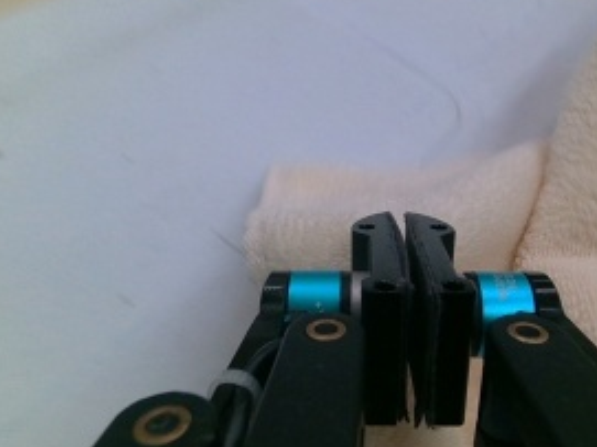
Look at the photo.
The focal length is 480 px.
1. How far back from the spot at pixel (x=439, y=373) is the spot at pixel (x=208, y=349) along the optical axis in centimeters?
About 10 cm.
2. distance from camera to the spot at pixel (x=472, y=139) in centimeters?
About 25 cm.
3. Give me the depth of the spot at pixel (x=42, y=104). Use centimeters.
About 26 cm.
